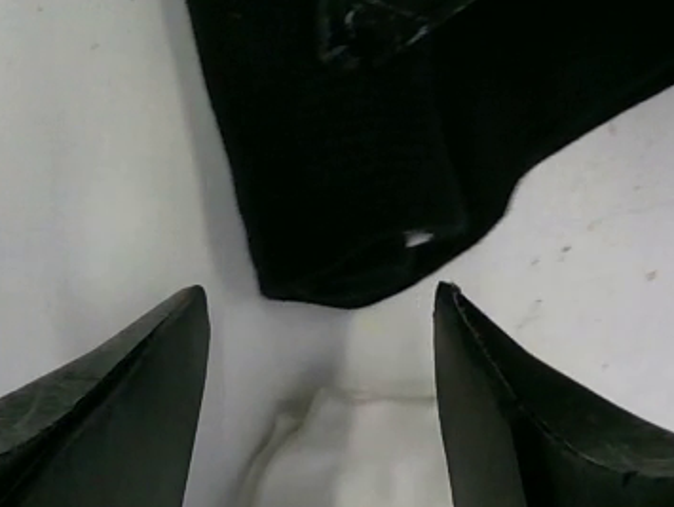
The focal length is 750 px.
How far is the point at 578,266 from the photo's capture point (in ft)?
0.681

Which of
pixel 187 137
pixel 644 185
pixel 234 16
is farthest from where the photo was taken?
pixel 644 185

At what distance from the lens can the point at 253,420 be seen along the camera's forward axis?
0.630ft

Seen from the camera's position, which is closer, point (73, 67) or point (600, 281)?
point (73, 67)

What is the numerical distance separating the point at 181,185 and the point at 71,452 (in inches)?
3.85

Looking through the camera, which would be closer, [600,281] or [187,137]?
[187,137]

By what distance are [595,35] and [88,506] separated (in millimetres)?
160

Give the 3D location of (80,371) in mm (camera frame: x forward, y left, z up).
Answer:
(103, 35, -16)

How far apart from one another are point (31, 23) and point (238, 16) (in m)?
0.044

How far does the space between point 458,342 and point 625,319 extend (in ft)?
0.395

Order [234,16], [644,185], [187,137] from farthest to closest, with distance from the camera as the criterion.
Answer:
[644,185] > [187,137] > [234,16]

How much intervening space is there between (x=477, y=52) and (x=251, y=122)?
64 millimetres

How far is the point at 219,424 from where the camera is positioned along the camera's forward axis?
0.190m

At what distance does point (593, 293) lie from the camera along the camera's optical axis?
0.694 ft

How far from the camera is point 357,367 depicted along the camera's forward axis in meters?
0.197

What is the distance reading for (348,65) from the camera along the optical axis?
0.491 feet

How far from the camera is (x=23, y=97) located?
155mm

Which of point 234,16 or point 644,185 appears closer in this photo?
point 234,16

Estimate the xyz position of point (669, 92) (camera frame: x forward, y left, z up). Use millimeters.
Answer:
(200, -91, 44)

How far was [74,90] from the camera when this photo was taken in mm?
157

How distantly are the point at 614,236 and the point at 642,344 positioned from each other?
1.46 inches

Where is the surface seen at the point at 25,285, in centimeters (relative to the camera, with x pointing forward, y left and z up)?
(16.6, 6.9, -0.7)

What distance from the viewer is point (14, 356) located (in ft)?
0.558
